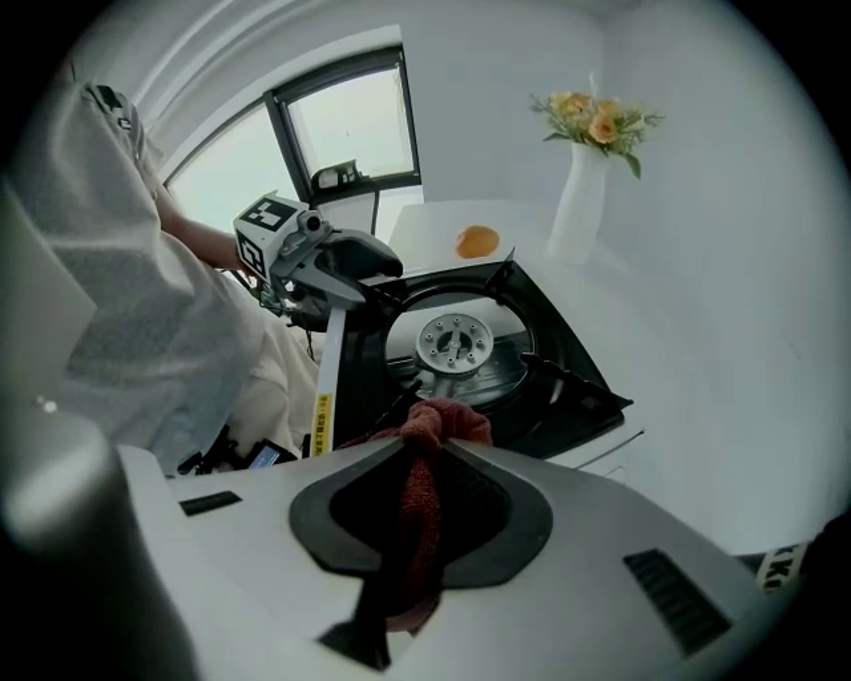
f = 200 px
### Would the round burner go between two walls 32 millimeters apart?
no

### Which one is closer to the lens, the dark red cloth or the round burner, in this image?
dark red cloth

